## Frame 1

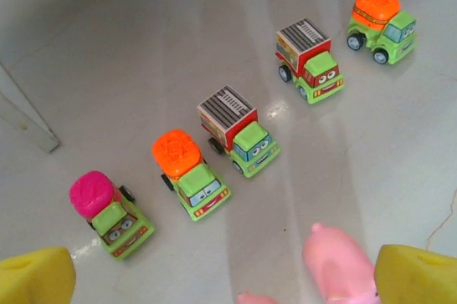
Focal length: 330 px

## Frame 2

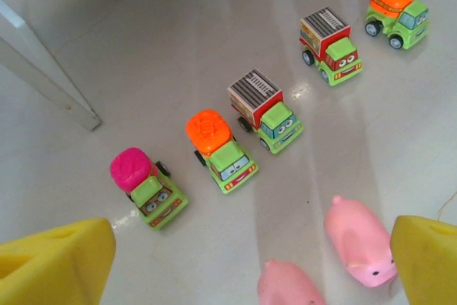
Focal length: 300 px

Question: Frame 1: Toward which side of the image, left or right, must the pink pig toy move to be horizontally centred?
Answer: Left

